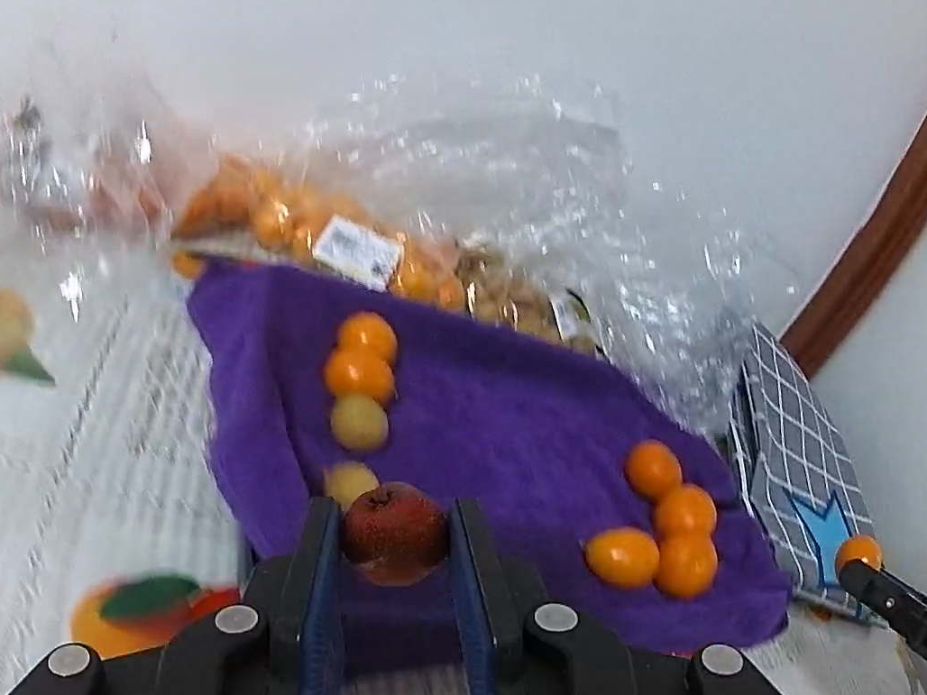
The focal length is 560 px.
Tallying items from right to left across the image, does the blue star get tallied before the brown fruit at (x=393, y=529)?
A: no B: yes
B
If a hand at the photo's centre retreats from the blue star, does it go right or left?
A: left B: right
A
